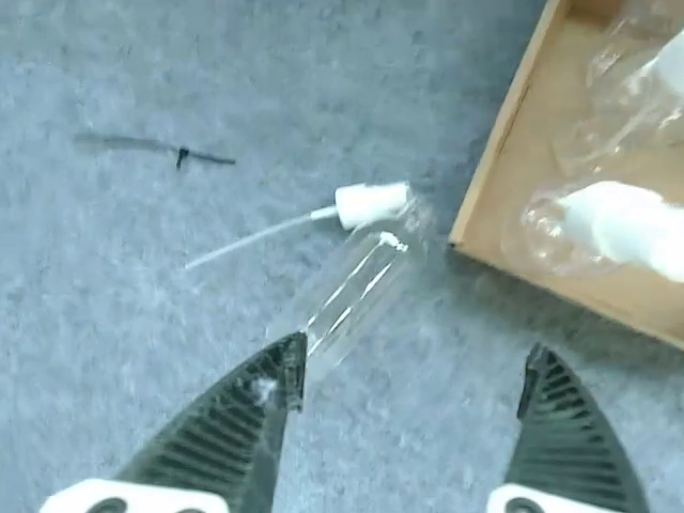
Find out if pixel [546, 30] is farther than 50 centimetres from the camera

no

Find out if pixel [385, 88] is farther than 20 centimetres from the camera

yes

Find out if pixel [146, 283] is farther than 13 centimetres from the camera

yes

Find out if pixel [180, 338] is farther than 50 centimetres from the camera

no

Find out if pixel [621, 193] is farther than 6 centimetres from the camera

yes

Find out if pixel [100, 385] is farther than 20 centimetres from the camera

yes

